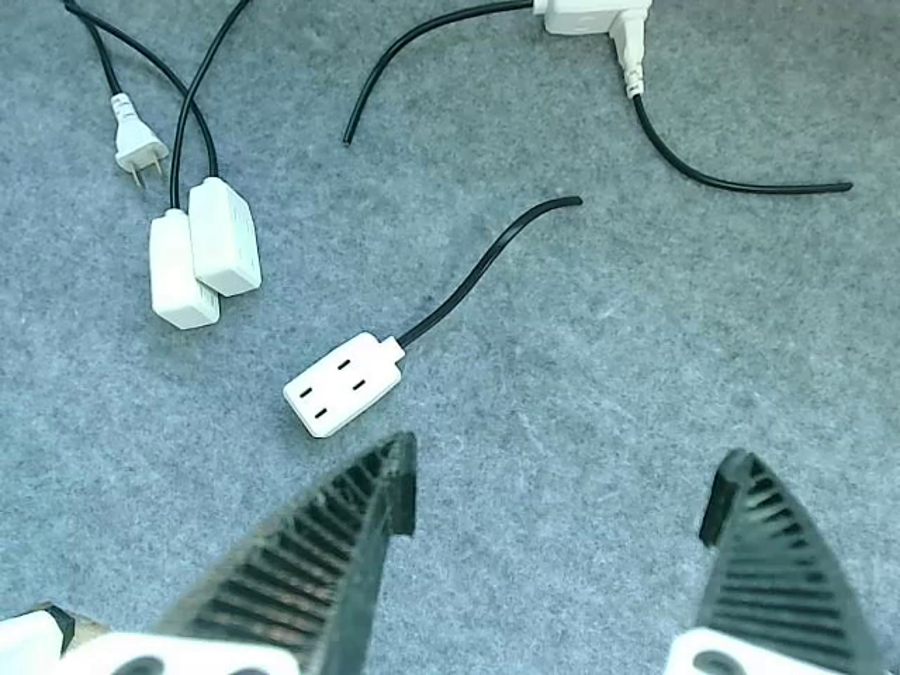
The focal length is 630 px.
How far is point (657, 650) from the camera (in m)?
0.284
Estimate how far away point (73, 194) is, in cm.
32.7
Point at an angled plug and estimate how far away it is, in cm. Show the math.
Pixel: (138, 146)
Opposite edges: (117, 149), (147, 126)
Span in pixels = sqrt((147 - 117)^2 + (149 - 126)^2) = 38 px
Real span ≈ 1.9 cm
Distance from the camera = focal length * real span / span in pixels = 630 * 1.9 / 38 = 31.5 cm
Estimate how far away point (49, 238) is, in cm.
32.4
